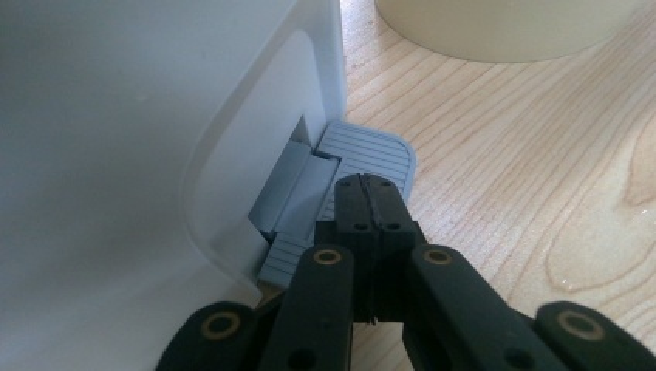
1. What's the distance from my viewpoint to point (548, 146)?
13.0cm
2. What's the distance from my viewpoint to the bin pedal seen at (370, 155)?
12.7cm
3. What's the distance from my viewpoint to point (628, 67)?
14.2cm
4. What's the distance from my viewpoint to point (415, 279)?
6.7cm
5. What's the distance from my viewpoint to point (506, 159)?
13.0cm
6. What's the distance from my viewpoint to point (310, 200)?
12.1cm
